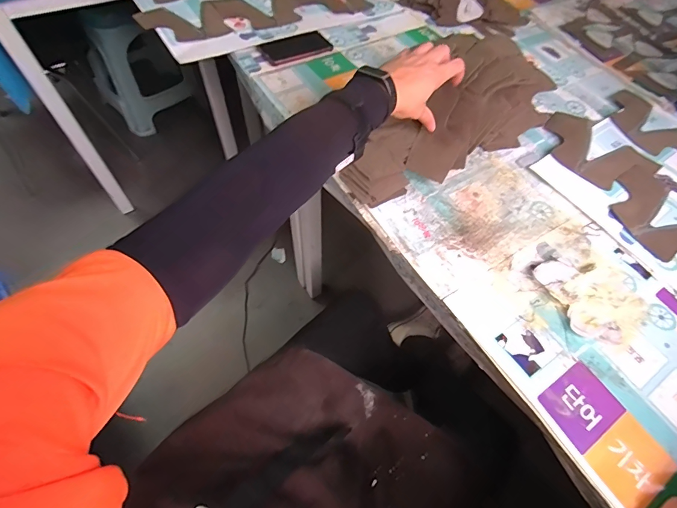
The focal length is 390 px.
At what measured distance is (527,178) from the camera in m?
0.623

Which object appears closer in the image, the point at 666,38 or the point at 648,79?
the point at 648,79

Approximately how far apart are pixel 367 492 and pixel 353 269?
29.08 inches

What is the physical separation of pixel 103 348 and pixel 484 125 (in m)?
0.540

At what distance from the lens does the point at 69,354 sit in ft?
0.771

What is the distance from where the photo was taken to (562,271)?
506 mm

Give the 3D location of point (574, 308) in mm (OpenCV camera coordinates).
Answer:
(309, 71, 486)

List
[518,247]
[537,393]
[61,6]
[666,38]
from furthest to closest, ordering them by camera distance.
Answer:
[61,6]
[666,38]
[518,247]
[537,393]

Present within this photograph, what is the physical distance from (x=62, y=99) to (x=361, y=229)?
1.136 m

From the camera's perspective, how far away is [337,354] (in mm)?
731

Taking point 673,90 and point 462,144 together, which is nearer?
point 462,144

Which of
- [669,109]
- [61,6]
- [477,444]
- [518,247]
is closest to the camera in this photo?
[518,247]

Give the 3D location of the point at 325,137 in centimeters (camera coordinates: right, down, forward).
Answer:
(-1.3, -12.9, 43.4)

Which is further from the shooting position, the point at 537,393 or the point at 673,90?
the point at 673,90

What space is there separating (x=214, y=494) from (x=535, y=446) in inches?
19.96

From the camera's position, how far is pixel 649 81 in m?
0.786

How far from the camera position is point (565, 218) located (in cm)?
58.1

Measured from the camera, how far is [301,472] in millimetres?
510

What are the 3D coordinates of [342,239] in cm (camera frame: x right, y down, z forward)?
(1.7, -4.5, 122.8)

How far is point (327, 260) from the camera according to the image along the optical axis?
4.100 ft

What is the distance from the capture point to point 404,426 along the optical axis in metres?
0.656

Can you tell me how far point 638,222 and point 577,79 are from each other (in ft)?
1.298

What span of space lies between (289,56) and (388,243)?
0.476m
